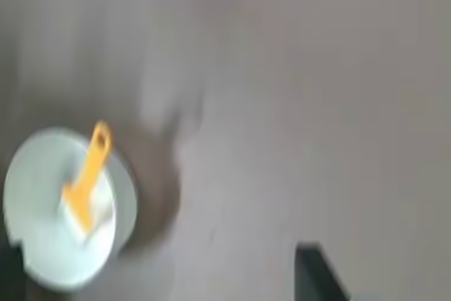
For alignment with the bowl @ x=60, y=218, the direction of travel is left.
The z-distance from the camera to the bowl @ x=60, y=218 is 16 inches.
